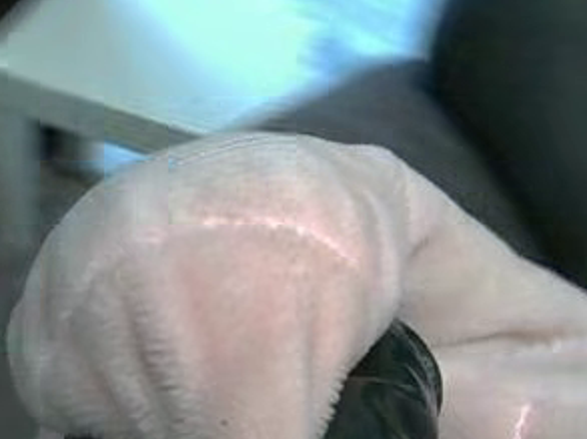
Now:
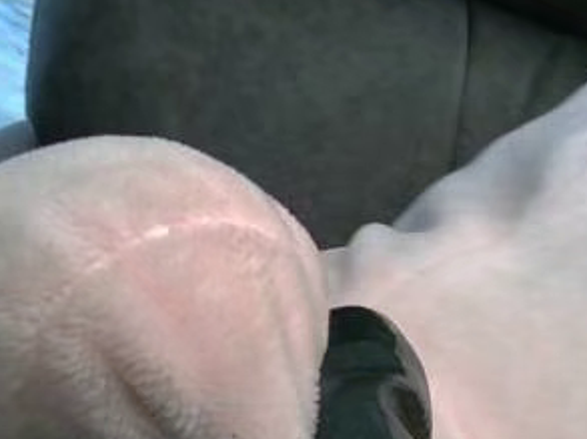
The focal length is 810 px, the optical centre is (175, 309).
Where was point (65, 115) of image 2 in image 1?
[462, 57]
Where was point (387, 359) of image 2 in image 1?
on the gripper
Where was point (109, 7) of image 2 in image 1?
out of view
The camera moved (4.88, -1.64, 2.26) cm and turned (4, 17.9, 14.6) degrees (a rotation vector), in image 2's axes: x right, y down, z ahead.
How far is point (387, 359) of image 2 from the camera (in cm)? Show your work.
Same point in image 1: it moves with the camera, so can't triangulate
Depth: about 7.2 cm
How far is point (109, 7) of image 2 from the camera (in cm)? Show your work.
Same point in image 1: out of view, so can't triangulate
Depth: about 51.0 cm
